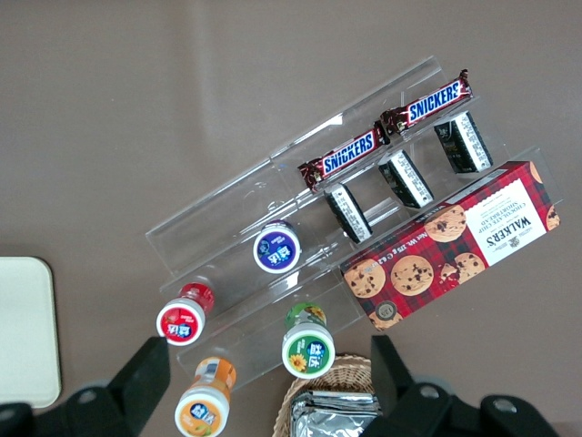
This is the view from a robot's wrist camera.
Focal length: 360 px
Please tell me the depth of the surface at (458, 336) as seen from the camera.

61.3 cm

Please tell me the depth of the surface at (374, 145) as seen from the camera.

45.3 cm

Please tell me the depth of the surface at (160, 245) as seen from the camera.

58.1 cm

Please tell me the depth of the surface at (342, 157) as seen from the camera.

44.7 cm

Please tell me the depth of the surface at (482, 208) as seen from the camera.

40.9 cm

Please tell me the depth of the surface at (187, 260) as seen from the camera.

58.6 cm

